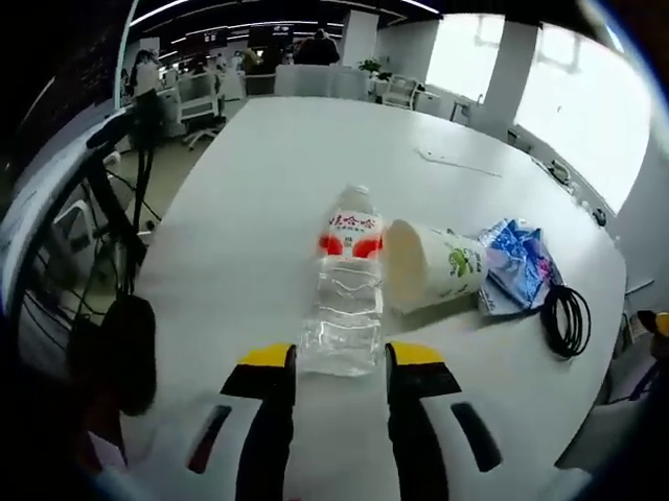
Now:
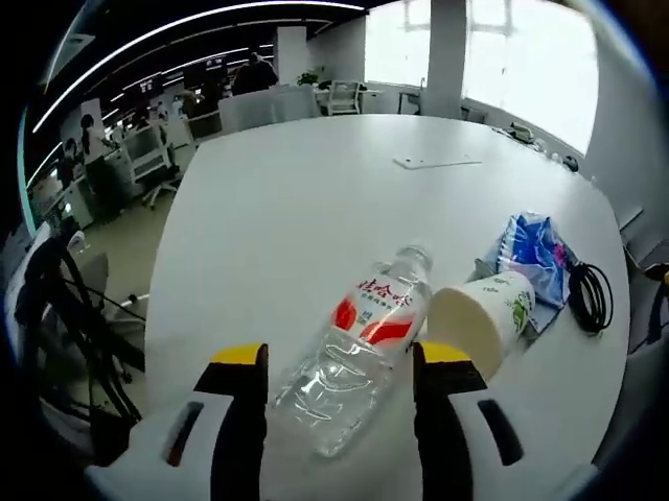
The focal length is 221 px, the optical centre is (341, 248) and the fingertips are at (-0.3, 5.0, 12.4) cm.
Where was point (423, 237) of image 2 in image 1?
[414, 209]
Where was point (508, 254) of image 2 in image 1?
[485, 242]
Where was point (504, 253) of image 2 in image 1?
[481, 240]
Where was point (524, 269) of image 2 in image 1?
[494, 255]
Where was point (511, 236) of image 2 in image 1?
[496, 232]
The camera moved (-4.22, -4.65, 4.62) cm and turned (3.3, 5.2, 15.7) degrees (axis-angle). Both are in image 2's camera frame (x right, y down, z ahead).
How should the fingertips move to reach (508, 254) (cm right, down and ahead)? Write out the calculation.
In image 1: (485, 242)
Lens distortion: too large to triangulate
Depth ≈ 20.3 cm
Right of the camera ≈ 19.5 cm
Down from the camera ≈ 0.6 cm
From the fingertips = (right, down, depth) − fingertips = (19.5, 0.6, 20.3) − (-0.3, 5.0, 12.4) = (19.8, -4.4, 7.9) cm
Would the fingertips close on that exact spot? no
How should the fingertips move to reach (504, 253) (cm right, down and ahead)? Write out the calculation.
In image 1: (481, 240)
Lens distortion: too large to triangulate
Depth ≈ 20.7 cm
Right of the camera ≈ 19.1 cm
Down from the camera ≈ 0.5 cm
From the fingertips = (right, down, depth) − fingertips = (19.1, 0.5, 20.7) − (-0.3, 5.0, 12.4) = (19.4, -4.5, 8.3) cm
Would the fingertips close on that exact spot? no
